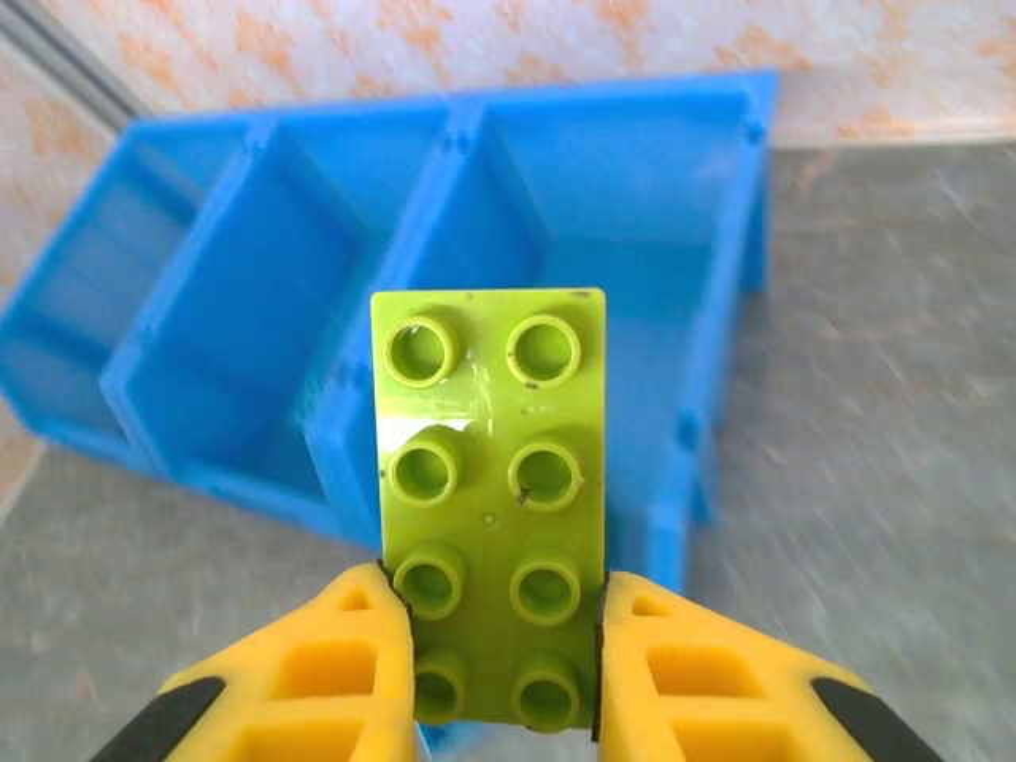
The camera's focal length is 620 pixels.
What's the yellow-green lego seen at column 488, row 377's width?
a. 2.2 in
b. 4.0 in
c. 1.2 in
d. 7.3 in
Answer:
c. 1.2 in
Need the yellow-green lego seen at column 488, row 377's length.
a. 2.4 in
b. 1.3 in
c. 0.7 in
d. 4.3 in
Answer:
a. 2.4 in
